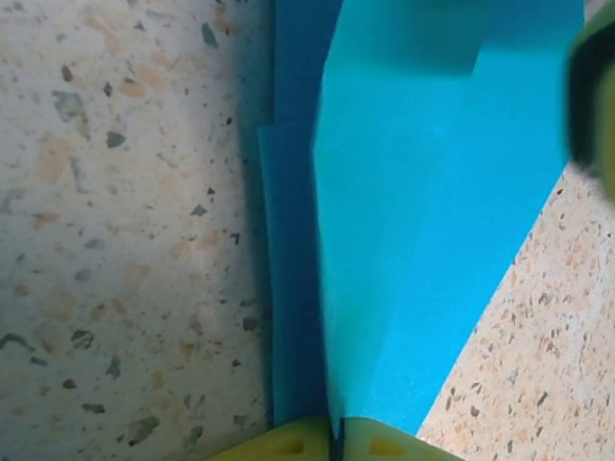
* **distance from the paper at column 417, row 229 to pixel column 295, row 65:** 40 millimetres
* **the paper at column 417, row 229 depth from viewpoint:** 105 millimetres
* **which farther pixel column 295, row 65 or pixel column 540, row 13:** Pixel column 540, row 13
